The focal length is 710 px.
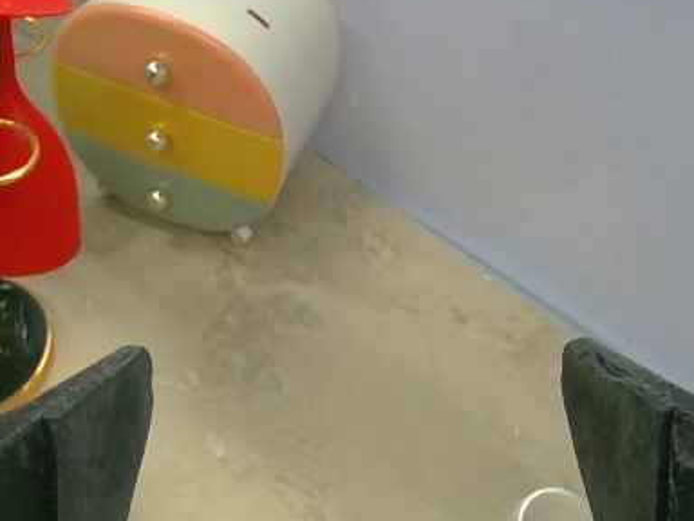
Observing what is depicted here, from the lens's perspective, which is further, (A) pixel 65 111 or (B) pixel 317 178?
(B) pixel 317 178

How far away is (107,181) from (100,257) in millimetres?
77

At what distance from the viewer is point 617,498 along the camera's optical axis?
118mm

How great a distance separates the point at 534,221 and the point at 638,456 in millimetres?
664

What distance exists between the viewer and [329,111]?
0.839 m

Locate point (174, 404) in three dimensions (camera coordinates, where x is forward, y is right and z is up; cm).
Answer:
(64.1, -15.6, -13.0)

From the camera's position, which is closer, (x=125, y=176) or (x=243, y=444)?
(x=243, y=444)

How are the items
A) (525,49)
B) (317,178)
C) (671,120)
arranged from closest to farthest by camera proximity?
(671,120) → (525,49) → (317,178)

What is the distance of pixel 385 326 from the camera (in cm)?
73.3

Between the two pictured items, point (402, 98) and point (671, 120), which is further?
point (402, 98)

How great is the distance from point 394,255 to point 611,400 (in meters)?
0.673

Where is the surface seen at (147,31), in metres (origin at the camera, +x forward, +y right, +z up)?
(0.578, -0.161, 0.185)

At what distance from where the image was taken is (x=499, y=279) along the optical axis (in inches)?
31.48

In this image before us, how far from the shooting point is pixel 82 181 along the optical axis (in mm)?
781

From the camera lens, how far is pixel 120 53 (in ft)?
1.972

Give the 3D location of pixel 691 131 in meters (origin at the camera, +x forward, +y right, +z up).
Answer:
(0.597, 0.293, 0.110)

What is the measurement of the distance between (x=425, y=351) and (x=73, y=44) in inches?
17.09

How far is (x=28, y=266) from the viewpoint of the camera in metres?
0.471

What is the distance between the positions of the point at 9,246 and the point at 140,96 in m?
0.219

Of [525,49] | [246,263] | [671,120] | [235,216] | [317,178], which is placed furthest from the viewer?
[317,178]

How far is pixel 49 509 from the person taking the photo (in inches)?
3.98

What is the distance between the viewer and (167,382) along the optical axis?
65.2 cm

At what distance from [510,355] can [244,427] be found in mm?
285
